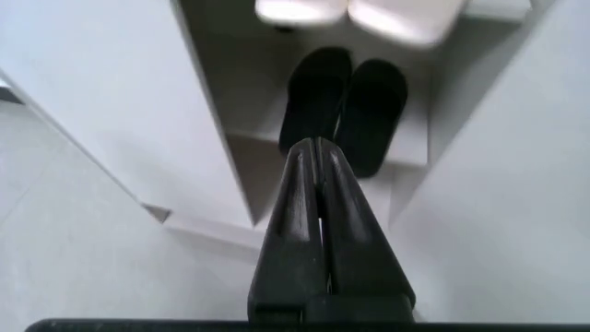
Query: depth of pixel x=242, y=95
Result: About 48.9 cm
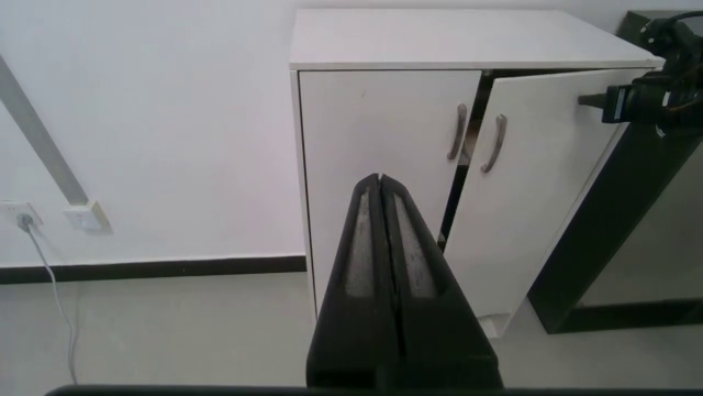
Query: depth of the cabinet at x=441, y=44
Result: About 45.5 cm
